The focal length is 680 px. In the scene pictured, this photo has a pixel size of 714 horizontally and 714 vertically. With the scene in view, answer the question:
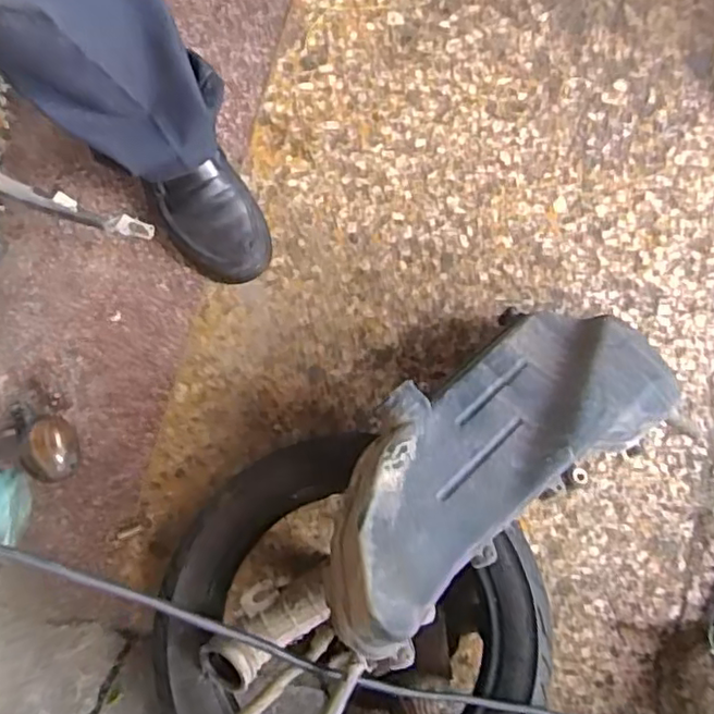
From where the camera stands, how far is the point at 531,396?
0.592 meters

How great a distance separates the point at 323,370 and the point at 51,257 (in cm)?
34.1

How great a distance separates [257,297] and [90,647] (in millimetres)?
401

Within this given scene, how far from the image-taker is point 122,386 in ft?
2.481

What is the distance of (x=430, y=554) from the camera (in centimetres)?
47.8

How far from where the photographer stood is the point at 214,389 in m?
0.758

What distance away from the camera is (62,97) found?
0.624 m

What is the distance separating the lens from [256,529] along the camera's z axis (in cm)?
66.1

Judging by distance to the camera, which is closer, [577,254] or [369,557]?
[369,557]

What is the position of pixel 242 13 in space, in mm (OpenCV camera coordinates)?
(-143, -427, 848)

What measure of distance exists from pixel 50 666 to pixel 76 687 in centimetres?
3.5

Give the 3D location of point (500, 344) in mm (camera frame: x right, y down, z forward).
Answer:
(129, -11, 616)

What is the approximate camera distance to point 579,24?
85.5 cm

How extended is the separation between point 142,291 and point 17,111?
264 mm

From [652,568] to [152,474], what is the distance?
21.47 inches

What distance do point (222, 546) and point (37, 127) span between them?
0.547 m

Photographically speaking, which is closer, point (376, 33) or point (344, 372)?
point (344, 372)

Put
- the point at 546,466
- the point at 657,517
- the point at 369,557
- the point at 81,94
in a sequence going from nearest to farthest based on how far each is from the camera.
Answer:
the point at 369,557, the point at 546,466, the point at 81,94, the point at 657,517

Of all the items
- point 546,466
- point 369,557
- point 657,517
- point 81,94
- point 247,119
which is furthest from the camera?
point 247,119

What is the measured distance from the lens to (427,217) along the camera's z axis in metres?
0.795

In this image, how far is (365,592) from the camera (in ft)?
1.509

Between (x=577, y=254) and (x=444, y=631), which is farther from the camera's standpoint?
(x=577, y=254)

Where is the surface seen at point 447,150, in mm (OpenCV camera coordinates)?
(109, -246, 815)
